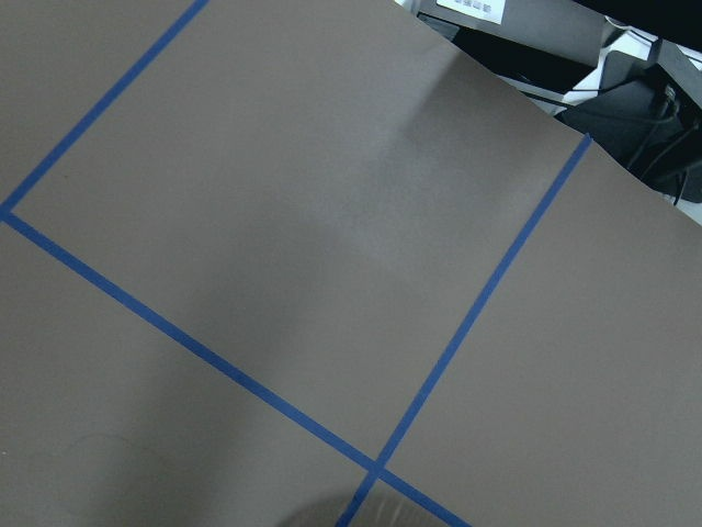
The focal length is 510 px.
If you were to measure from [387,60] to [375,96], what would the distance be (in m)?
0.042

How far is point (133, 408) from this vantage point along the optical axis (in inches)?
16.88

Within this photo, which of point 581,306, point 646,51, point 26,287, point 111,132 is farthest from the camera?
point 646,51

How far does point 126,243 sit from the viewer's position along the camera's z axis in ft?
1.476

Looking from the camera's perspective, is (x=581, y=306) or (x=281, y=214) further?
(x=581, y=306)

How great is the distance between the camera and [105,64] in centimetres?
47.3

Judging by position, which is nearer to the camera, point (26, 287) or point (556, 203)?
point (26, 287)

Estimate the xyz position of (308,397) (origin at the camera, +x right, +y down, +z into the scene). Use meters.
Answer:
(-0.038, 0.122, 0.453)

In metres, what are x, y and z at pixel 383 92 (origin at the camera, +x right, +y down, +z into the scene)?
(0.032, -0.171, 0.512)

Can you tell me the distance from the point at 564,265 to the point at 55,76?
20.48 inches

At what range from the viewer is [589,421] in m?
0.490

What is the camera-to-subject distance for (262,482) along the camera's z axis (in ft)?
1.428

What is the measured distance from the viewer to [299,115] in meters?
0.495

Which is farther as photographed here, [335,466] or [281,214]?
[281,214]

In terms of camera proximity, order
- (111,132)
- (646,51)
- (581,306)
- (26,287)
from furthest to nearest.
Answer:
(646,51)
(581,306)
(111,132)
(26,287)

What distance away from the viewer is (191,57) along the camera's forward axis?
0.487 m

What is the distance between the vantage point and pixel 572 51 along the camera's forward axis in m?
0.594

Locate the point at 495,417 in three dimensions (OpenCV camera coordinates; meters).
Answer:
(0.135, 0.147, 0.476)

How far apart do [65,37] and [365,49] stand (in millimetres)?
286

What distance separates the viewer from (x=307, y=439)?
44.7 centimetres

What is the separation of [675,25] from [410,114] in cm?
29.5

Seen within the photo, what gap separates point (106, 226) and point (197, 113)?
134 millimetres

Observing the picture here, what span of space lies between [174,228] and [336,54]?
23.6 centimetres
